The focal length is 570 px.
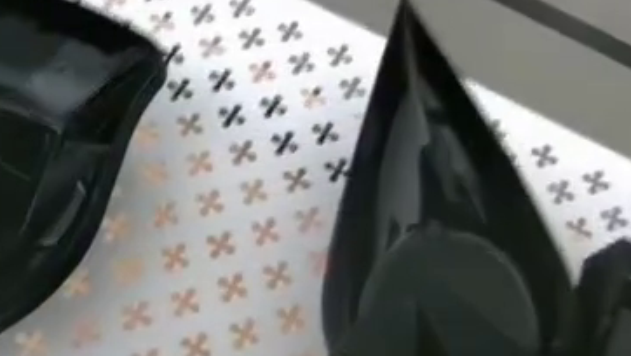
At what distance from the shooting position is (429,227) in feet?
0.40

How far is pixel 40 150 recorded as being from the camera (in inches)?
4.60

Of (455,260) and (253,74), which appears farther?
(253,74)

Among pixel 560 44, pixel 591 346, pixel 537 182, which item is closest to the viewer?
pixel 591 346

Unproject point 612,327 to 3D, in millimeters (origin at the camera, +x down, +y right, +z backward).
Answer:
(32, 65, -117)

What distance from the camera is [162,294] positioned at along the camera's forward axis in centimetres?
13.5

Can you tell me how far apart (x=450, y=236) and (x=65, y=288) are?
9.0cm

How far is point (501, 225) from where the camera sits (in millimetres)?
124

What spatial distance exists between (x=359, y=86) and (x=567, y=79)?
1003mm

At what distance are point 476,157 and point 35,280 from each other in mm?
93

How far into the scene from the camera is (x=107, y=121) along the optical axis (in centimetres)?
12.1

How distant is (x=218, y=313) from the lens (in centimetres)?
13.4

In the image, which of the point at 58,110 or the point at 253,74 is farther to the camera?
the point at 253,74

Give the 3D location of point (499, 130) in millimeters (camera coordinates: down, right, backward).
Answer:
(-13, 52, -156)

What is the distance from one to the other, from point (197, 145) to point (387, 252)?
2.35 inches

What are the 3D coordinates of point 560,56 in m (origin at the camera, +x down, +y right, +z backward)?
(-0.231, 0.469, -1.058)

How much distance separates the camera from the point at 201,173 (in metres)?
0.15

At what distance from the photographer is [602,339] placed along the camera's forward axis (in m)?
0.12

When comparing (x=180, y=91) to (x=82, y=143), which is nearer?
(x=82, y=143)

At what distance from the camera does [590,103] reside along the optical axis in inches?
40.08

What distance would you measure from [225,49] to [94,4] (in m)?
0.04

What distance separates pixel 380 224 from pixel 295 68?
0.191 ft

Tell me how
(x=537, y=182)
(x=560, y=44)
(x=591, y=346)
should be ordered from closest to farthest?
(x=591, y=346)
(x=537, y=182)
(x=560, y=44)
